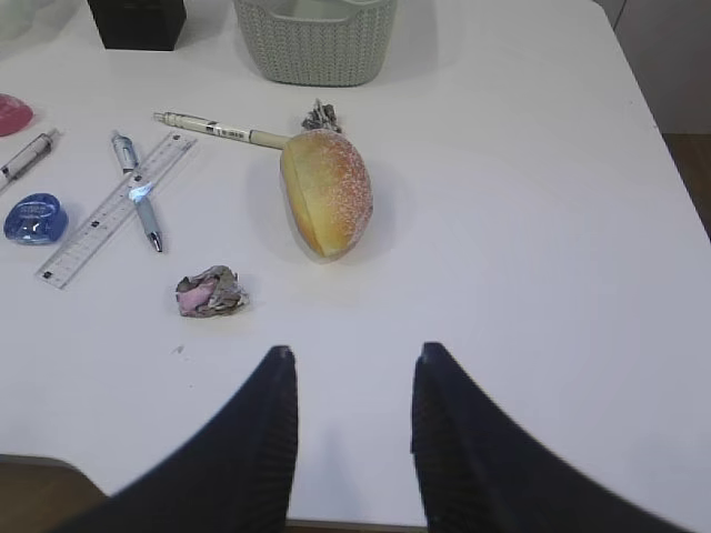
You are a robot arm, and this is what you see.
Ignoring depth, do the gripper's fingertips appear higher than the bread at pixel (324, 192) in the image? No.
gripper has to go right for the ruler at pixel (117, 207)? No.
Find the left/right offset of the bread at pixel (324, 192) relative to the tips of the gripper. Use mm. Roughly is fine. 14 left
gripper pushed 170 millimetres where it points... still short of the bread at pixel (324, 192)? Yes.
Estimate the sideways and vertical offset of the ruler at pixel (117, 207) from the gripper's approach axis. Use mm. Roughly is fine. 177 left, then 76 down
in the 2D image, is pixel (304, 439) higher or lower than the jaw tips Lower.
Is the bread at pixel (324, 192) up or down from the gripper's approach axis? down
